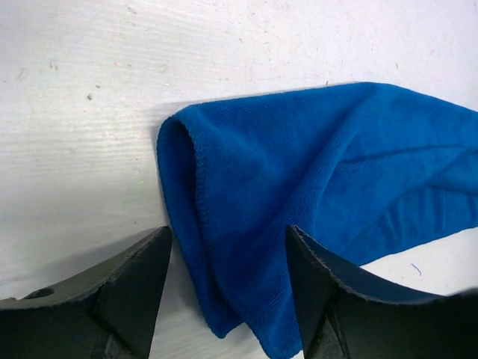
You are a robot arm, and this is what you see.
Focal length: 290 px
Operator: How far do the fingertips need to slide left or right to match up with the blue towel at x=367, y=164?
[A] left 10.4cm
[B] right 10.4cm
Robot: [B]
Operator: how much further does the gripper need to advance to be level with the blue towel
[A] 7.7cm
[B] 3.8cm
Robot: [A]
